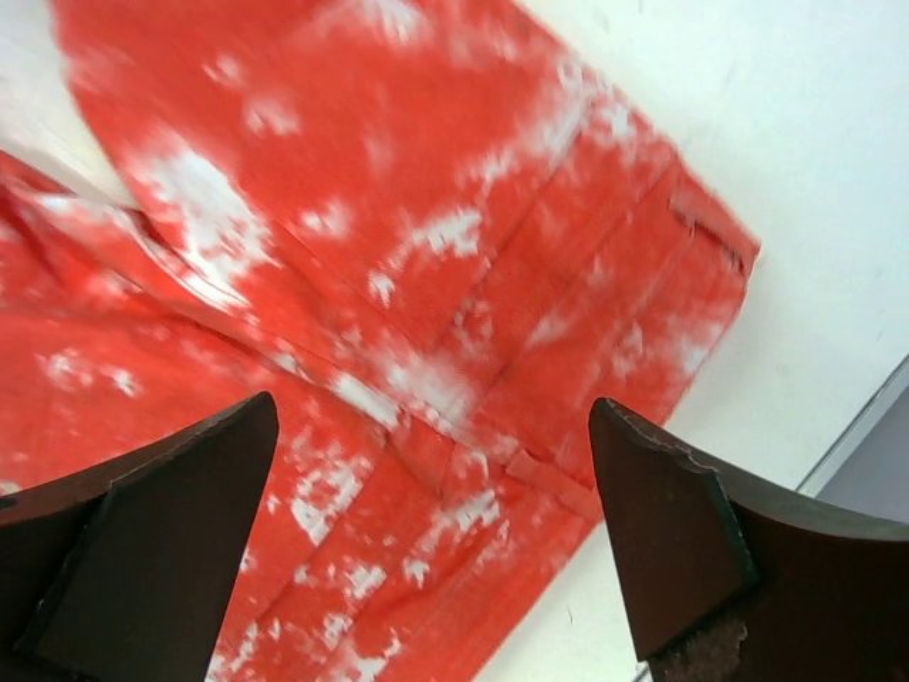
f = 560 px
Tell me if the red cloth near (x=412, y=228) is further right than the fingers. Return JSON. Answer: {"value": false}
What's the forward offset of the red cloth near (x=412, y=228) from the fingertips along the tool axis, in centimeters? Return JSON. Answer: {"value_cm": 15.5}
